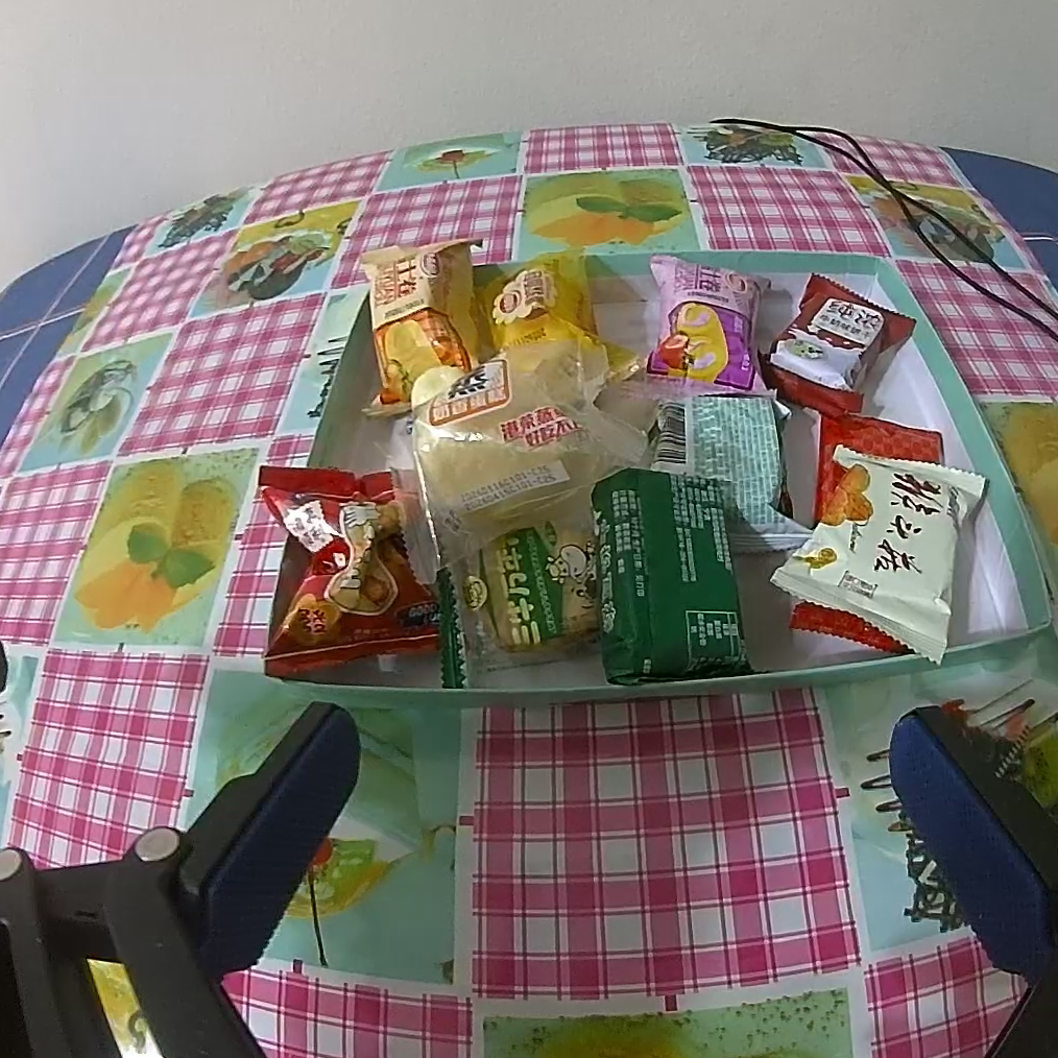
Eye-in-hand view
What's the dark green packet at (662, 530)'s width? About 0.045 meters.
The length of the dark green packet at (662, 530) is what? About 0.069 meters.
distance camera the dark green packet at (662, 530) About 0.209 meters.
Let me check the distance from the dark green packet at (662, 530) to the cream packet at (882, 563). About 0.079 meters.
